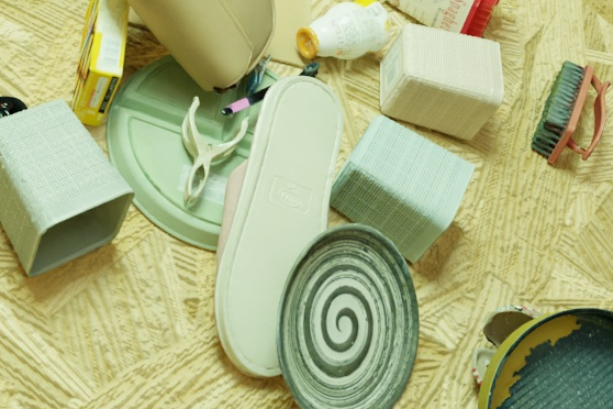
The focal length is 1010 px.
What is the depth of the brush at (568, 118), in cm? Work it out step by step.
Edges: (587, 65), (552, 165)
Real size parallel to the image plane ≈ 12.4 cm
Size in pixels = √((587 - 552)² + (165 - 65)²) = 106 px
Depth = focal length × real size / size in pixels = 1010 × 12.4 / 106 = 118.2 cm
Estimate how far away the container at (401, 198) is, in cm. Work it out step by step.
Edges: (347, 157), (454, 217)
Real size parallel to the image plane ≈ 12.2 cm
Size in pixels = √((454 - 347)² + (217 - 157)²) = 123 px
Depth = focal length × real size / size in pixels = 1010 × 12.2 / 123 = 100.2 cm
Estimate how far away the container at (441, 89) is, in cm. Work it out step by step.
Edges: (379, 85), (504, 85)
Real size parallel to the image plane ≈ 13.7 cm
Size in pixels = 504 - 379 = 125 px
Depth = focal length × real size / size in pixels = 1010 × 13.7 / 125 = 110.7 cm
